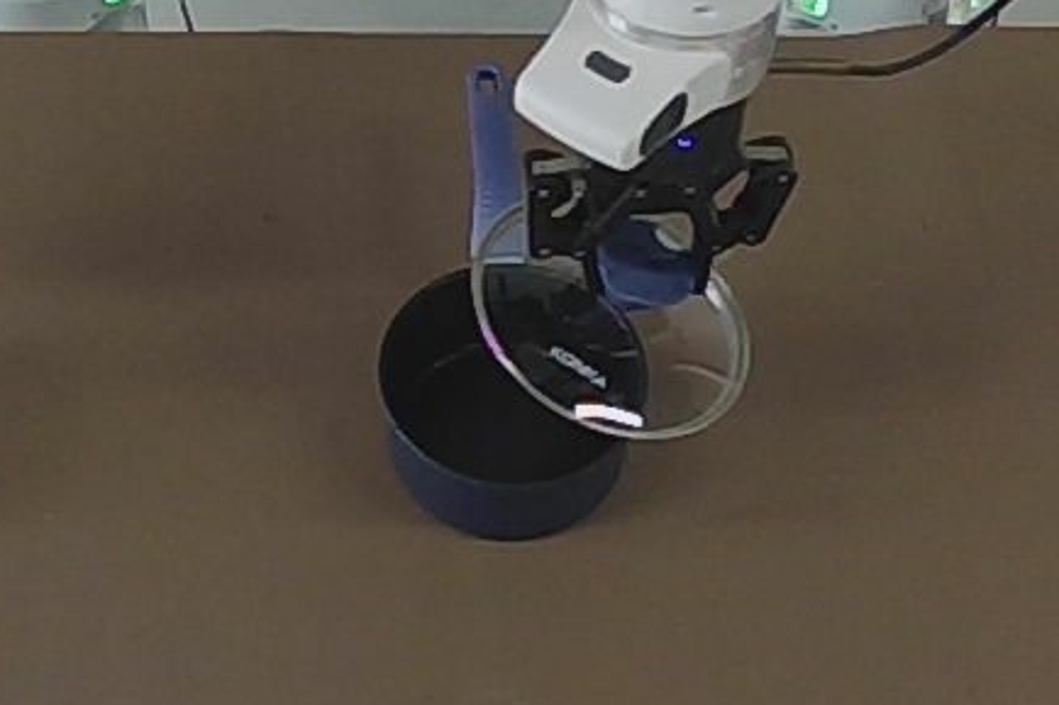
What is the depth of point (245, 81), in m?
1.21
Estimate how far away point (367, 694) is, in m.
0.91
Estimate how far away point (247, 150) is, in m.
1.17
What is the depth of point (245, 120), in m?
1.19
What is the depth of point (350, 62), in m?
1.22
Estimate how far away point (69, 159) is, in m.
1.16
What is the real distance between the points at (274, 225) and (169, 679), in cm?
35.9
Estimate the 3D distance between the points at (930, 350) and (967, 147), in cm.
20.1
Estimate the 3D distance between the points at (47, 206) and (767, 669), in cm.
61.7
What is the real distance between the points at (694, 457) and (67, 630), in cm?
42.2
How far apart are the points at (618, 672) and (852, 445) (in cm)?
23.7
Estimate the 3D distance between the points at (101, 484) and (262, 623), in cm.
15.0
